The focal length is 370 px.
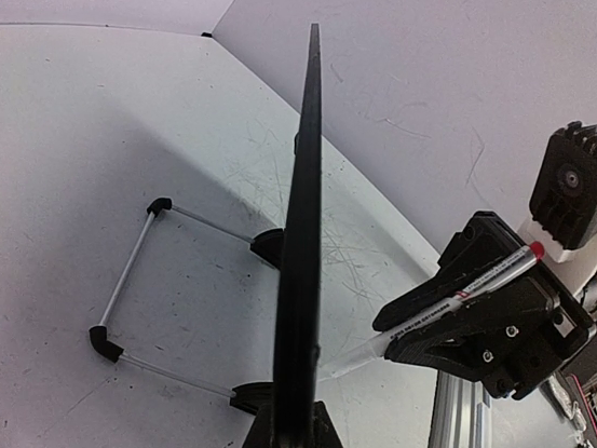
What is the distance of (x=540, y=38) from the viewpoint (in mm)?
533

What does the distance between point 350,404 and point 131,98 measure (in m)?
0.412

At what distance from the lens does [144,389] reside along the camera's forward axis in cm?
20.2

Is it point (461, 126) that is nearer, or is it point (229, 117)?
point (229, 117)

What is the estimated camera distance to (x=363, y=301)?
0.421m

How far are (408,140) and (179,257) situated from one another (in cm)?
55.0

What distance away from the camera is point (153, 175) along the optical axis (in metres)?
0.340

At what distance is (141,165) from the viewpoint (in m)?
0.337

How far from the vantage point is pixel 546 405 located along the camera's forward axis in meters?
0.579

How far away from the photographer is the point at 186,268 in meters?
0.291

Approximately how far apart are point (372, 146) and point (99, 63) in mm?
527

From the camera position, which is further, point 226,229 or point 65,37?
point 65,37

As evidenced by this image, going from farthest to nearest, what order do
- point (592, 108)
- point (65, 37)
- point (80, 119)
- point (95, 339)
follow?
point (592, 108) → point (65, 37) → point (80, 119) → point (95, 339)

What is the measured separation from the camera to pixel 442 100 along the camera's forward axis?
65.2 centimetres

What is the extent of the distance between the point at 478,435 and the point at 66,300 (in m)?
0.448

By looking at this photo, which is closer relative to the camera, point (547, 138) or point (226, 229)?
point (226, 229)

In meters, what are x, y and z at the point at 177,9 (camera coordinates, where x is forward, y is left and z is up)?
(0.618, 0.238, 0.426)

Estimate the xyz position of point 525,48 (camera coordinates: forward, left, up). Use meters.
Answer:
(0.553, -0.430, 0.335)

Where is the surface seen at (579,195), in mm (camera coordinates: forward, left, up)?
(125, -120, 12)

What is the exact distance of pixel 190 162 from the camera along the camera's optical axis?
0.390m

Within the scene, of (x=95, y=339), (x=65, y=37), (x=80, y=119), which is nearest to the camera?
(x=95, y=339)

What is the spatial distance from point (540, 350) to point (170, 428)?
0.717 ft

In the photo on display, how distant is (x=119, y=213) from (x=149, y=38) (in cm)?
42.8
